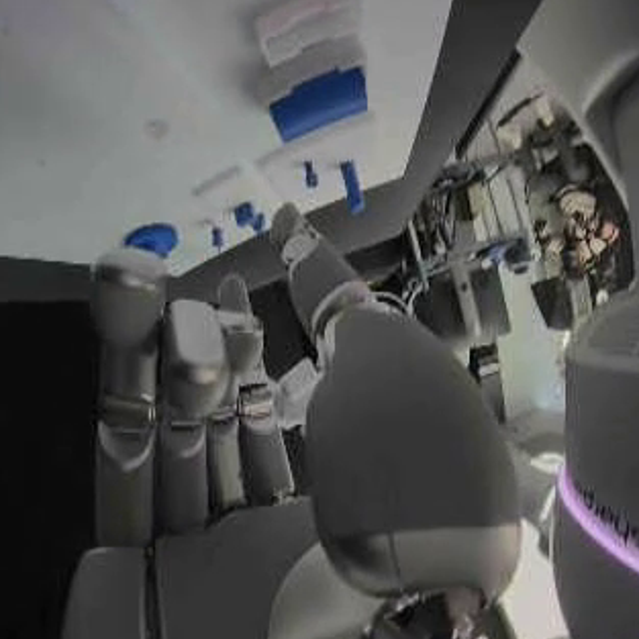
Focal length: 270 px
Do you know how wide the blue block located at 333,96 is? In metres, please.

0.026 m.

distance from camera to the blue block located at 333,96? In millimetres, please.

151 mm.

